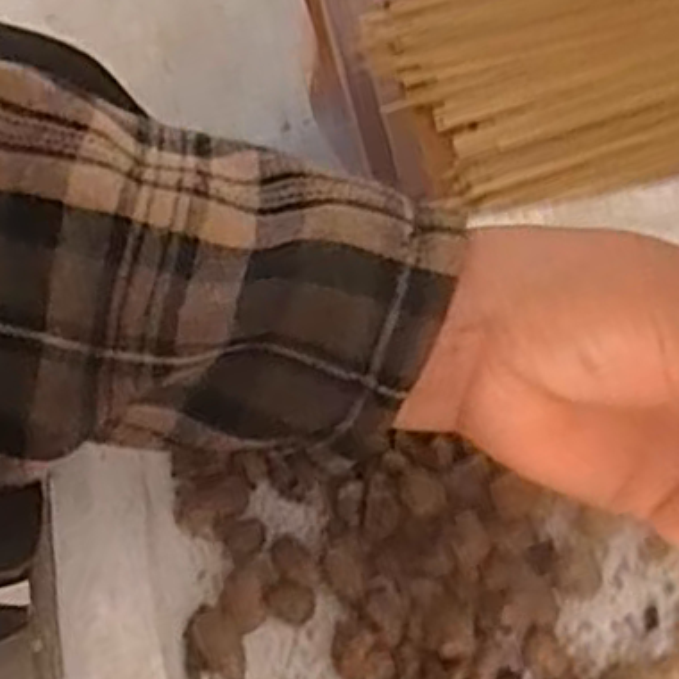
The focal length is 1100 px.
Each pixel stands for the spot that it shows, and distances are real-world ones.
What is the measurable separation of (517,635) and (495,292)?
0.441ft

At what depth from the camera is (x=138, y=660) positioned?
342 millimetres

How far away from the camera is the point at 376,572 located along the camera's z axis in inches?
14.71

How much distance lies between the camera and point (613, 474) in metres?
0.300

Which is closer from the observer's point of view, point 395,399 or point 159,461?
point 395,399

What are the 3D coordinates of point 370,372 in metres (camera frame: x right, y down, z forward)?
(0.008, 0.008, 0.283)

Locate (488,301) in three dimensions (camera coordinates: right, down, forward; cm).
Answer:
(3.8, -1.0, 28.0)

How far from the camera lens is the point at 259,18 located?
3.246 ft

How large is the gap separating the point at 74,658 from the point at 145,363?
0.112 meters

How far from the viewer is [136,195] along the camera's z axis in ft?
0.907

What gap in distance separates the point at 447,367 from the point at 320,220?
0.050 m

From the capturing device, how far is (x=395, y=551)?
0.371 meters

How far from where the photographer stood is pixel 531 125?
0.488 m

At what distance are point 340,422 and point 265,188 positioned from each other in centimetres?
6.5

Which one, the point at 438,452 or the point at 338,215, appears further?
the point at 438,452

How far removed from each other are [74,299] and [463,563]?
0.521 ft

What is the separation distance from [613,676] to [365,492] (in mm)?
96

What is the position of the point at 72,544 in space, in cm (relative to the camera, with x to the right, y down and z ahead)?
(-8.2, 6.2, 34.5)

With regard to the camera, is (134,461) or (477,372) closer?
(477,372)

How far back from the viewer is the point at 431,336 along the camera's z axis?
11.01 inches

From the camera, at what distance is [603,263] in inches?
10.98
